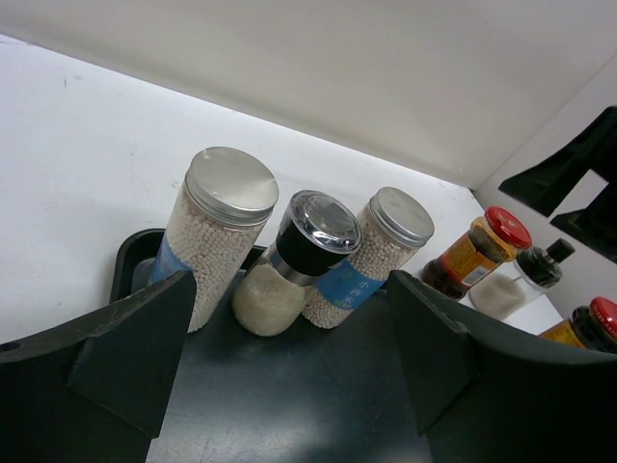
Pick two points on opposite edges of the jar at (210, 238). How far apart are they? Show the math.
Real span ≈ 5.5 cm
Edges: (170, 215), (244, 257)
Span in the image = sqrt((244 - 170)^2 + (257 - 215)^2) = 85 px
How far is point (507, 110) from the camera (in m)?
0.750
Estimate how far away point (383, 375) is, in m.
0.380
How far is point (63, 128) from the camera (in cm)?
39.8
